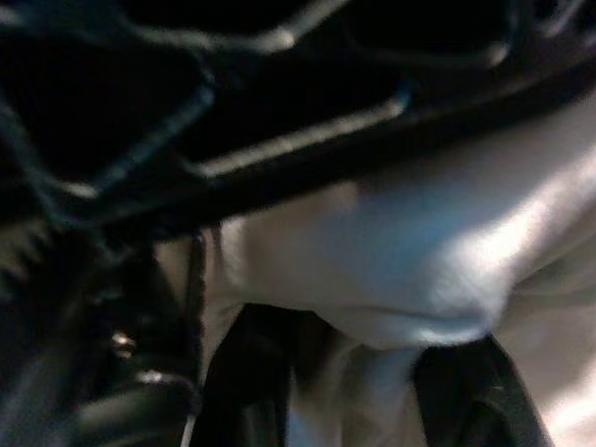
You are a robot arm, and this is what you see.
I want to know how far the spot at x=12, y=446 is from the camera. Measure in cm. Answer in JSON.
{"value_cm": 8.6}
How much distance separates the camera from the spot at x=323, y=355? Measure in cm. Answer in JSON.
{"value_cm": 8.1}
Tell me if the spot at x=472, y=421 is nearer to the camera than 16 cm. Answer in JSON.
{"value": true}
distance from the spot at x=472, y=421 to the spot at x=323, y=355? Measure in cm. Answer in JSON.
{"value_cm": 2.8}
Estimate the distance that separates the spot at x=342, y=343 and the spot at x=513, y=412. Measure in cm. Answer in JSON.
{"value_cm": 2.9}
